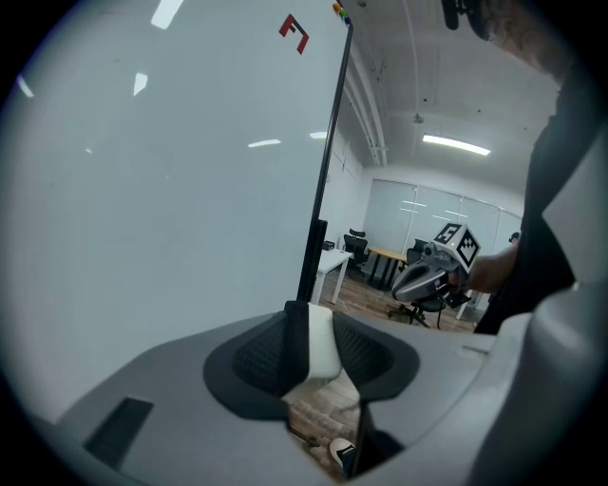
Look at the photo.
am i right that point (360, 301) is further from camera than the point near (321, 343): yes
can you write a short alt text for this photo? fisheye view from a gripper holding a black and white object by a whiteboard in an office, with a person standing on the right.
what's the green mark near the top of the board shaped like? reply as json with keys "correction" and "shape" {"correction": "the mark is red, not green", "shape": "angular, a bit like a bracket"}
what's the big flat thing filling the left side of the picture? a whiteboard
